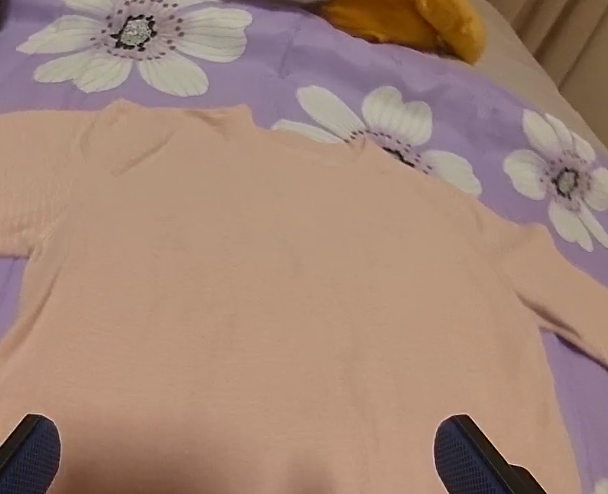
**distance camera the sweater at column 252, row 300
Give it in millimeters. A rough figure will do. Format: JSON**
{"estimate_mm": 243}

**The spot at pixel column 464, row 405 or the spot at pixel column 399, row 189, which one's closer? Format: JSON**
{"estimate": "spot at pixel column 464, row 405"}

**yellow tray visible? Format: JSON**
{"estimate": false}

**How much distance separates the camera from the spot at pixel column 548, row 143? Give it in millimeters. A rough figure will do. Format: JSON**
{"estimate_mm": 523}

